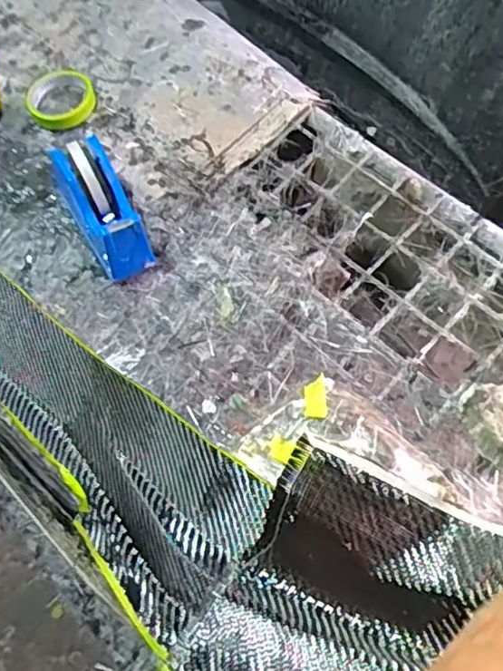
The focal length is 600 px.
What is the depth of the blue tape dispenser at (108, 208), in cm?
68.0
